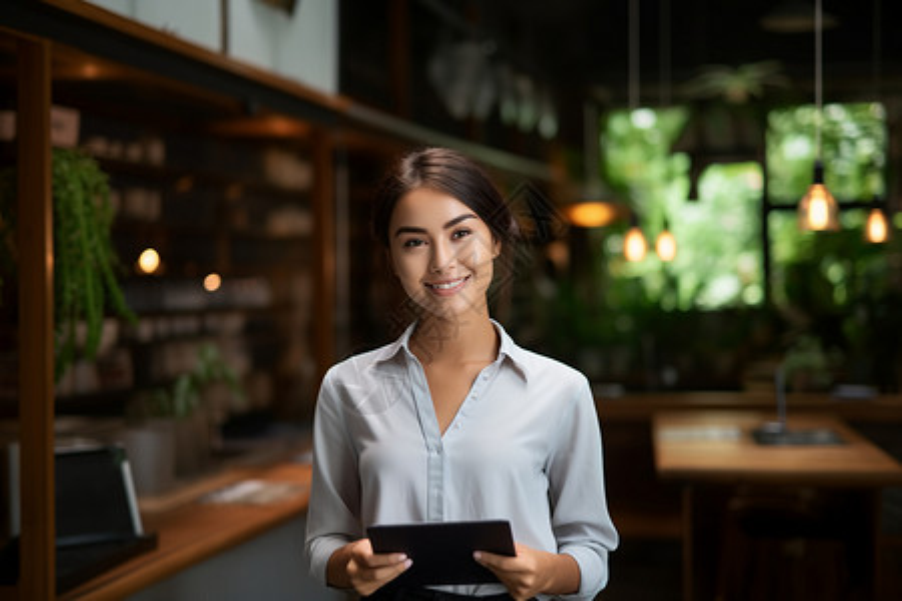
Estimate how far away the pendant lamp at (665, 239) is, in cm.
591.0
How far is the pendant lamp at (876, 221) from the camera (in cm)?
543.8
